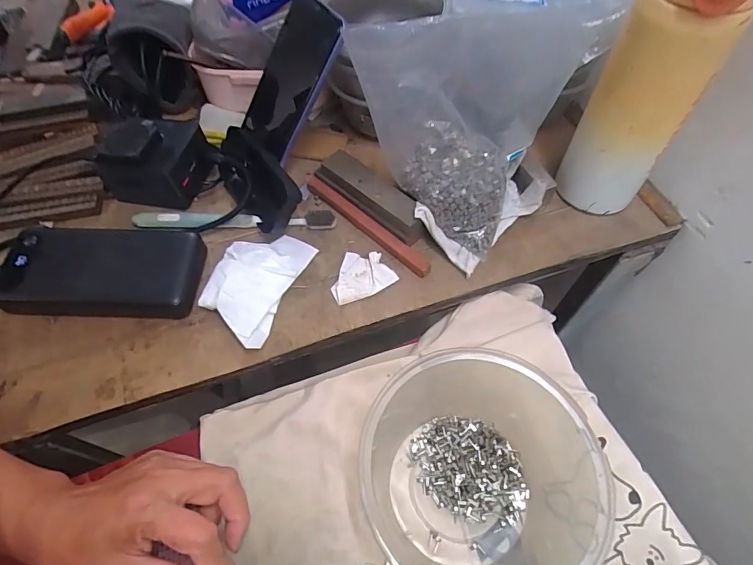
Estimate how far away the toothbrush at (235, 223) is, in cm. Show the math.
Edge pixels: (131, 219), (336, 219)
Real size parallel to the image plane ≈ 18.5 cm
Apparent size = 336 - 131 = 205 px
Focal length ≈ 430 px
Distance = focal length · real size / apparent size = 430 · 18.5 / 205 = 38.8 cm
